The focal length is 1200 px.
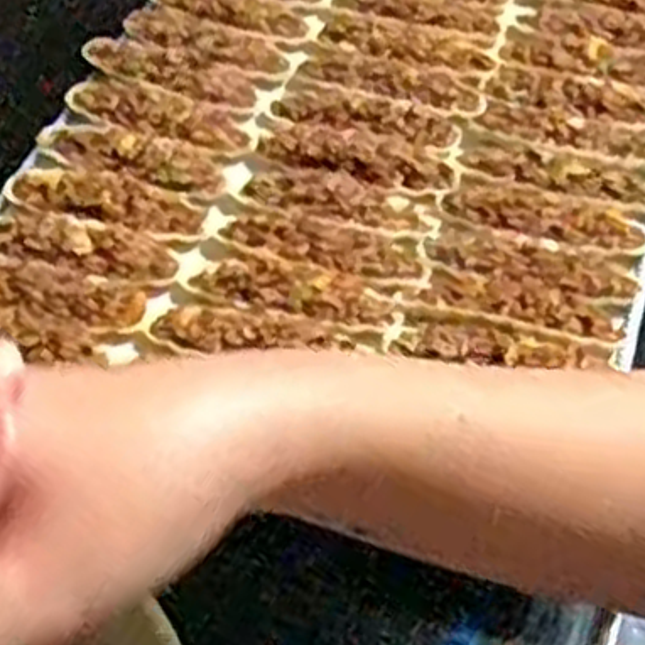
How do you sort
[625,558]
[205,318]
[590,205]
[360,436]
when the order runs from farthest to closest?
[590,205]
[205,318]
[625,558]
[360,436]

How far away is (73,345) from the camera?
0.53 metres

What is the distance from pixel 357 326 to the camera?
1.810 ft

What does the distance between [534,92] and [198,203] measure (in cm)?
20.1

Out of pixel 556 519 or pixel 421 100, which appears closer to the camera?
pixel 556 519

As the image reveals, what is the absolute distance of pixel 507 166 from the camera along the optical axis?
623mm

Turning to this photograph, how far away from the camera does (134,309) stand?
1.836 ft

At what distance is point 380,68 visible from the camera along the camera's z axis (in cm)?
67.4

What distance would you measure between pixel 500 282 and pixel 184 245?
0.513 feet

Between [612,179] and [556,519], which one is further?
[612,179]

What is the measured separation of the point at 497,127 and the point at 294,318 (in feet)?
0.59

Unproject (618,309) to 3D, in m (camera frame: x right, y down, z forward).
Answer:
(0.140, -0.006, 0.566)

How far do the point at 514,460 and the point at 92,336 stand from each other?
0.28m

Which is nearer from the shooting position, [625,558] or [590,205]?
[625,558]

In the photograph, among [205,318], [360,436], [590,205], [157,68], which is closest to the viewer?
[360,436]

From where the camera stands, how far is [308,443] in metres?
0.29

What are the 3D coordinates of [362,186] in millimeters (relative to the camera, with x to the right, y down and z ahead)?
(20, -69, 607)

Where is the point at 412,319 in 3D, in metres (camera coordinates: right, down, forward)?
(0.042, -0.001, 0.555)

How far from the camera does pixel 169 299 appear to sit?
1.863 feet

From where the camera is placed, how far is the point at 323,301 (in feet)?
1.82

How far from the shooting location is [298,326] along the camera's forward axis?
546 mm

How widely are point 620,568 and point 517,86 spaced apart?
1.301 feet

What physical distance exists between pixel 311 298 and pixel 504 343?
0.09 m
